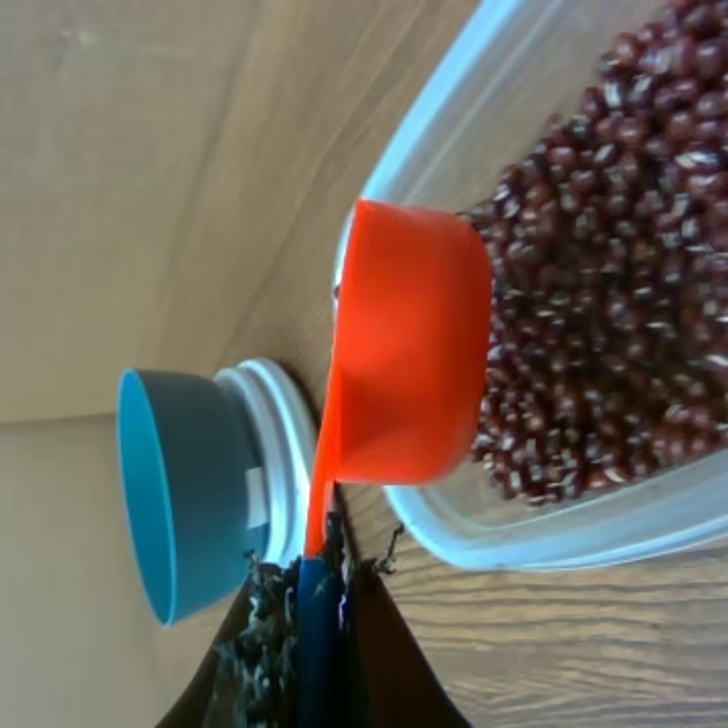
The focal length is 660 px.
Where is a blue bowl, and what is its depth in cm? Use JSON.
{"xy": [187, 445], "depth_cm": 37.0}
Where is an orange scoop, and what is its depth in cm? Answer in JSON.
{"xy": [407, 375], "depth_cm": 11.2}
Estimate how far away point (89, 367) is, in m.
0.962
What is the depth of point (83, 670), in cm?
106.2
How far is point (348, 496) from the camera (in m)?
0.393
